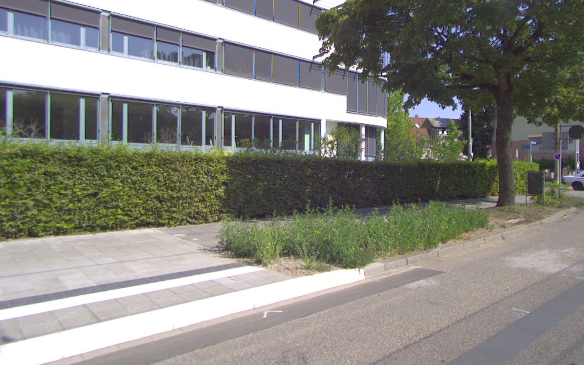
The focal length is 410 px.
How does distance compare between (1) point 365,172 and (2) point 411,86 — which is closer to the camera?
(2) point 411,86

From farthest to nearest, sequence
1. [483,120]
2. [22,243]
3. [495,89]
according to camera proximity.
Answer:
[483,120] > [495,89] > [22,243]

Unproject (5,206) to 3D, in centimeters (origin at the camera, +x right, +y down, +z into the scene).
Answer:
(-518, 42, 740)

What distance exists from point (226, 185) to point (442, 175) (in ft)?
33.4

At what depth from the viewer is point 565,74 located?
45.3 feet

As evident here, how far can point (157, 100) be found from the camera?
17120 millimetres

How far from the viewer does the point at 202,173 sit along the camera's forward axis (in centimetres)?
993

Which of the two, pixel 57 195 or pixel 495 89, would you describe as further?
pixel 495 89

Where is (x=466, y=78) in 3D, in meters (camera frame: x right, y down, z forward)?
(5.85, -3.37, 13.82)

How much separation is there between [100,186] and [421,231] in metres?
6.46

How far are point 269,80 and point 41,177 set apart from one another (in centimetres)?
1475

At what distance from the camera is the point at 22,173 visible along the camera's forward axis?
736cm

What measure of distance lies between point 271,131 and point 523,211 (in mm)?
12455

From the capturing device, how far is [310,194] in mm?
12360

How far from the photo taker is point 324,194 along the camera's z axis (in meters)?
12.6

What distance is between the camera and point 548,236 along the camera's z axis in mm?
9396

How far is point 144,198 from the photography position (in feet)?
29.7

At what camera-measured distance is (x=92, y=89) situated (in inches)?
611

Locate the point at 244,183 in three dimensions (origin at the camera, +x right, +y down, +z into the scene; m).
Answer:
(-1.23, 0.02, 10.71)

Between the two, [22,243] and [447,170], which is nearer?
[22,243]

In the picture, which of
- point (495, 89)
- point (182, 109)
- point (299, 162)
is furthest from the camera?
point (182, 109)

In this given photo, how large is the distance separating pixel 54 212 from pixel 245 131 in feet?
61.8

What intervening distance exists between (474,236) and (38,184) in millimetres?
8870
